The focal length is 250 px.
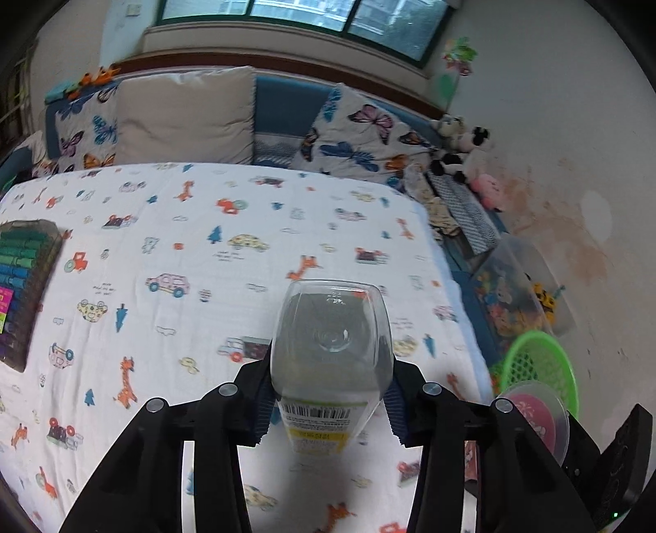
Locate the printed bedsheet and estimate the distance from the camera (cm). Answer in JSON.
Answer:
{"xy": [172, 254], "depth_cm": 26.4}

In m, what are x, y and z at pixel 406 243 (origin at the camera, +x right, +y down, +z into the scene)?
(0.133, -0.060, 0.410)

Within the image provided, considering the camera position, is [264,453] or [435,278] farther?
[435,278]

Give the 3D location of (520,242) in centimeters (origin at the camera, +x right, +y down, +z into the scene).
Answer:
(81.1, -15.6, 82.4)

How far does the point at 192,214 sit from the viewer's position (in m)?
0.308

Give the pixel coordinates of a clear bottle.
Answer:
(330,353)

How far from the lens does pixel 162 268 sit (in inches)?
9.80

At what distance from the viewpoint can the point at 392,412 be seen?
0.082 metres

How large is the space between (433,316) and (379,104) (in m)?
1.102

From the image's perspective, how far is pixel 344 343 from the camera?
91 mm

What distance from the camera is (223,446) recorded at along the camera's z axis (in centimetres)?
5.1

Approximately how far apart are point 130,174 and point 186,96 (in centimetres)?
61.9

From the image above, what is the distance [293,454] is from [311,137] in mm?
1080

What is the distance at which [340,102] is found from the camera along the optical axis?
2.837 feet

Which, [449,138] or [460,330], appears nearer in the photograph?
[460,330]

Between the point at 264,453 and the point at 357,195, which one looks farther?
the point at 357,195

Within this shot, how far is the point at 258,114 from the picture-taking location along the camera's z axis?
87.2 centimetres

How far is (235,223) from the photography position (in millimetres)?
322

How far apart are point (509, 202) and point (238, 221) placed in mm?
1209
